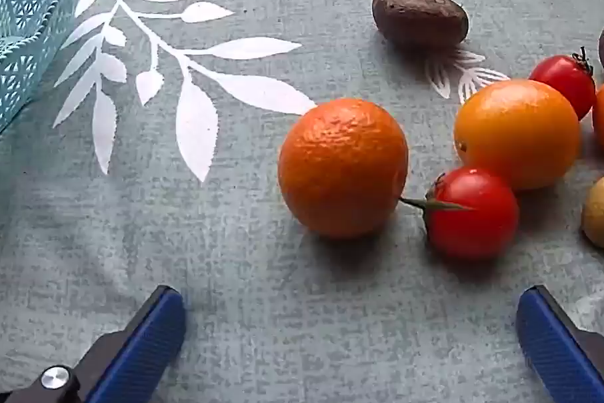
### Which direction should the orange near (342, 162) be pushed, toward the camera or away from the camera, so it ends up the same distance from the lens as the smaller dark brown round fruit near (416, 17)?
[A] toward the camera
[B] away from the camera
[B]

### Reading the image line by line, starting at the top like a page of text, which of the orange near (342, 162) or the smaller dark brown round fruit near (416, 17) comes earlier?
[A] the smaller dark brown round fruit
[B] the orange
[A]

### At a constant speed, which of the smaller dark brown round fruit near (416, 17) or the orange near (342, 162) would the camera reach later if heading straight for it?
[A] the orange
[B] the smaller dark brown round fruit
[B]

